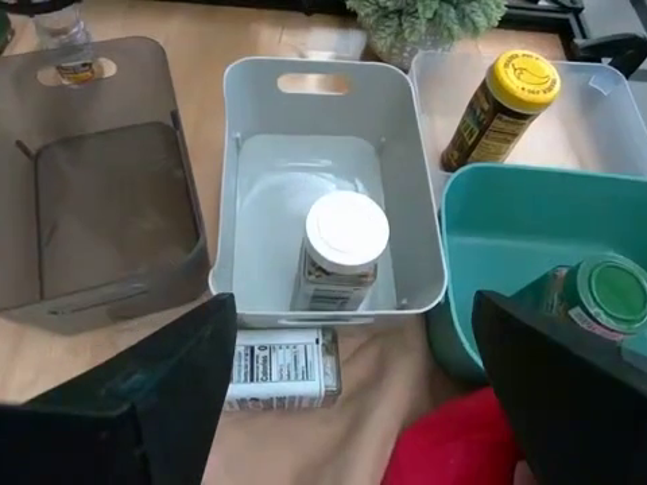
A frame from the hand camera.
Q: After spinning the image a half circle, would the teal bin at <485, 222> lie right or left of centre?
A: left
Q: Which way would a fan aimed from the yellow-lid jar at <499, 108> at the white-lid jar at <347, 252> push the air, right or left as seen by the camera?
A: left
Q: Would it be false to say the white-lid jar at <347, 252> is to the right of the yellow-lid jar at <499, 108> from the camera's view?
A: yes
